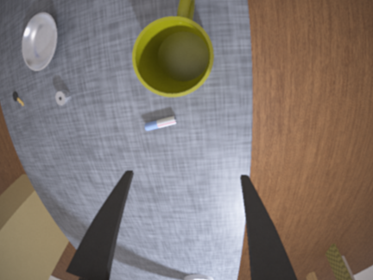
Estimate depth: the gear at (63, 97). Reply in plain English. Somewhere near 24 cm.
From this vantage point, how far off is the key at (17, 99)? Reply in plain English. Depth: 26 cm.
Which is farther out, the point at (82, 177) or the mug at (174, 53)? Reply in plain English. My answer is the point at (82, 177).
